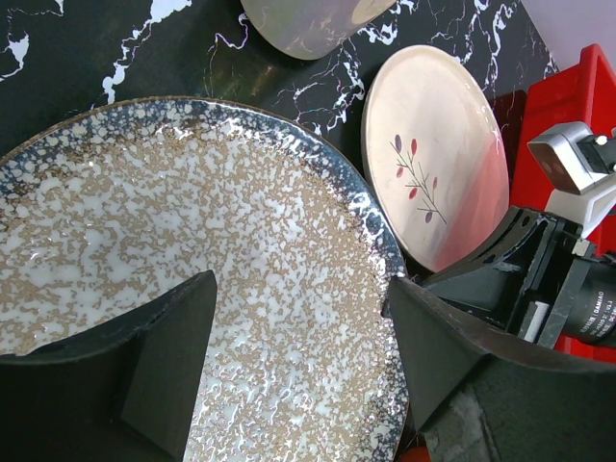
Which way, right or left, should you tell someone standing behind the camera and facing the same way to turn so the speckled plate at 140,194 is straight ahead?
[1] left [2] right
Answer: [1] left
Pushing the speckled plate at 140,194 leftward: does that bring it nearer the image centre?
[1] yes [2] no
Answer: [2] no
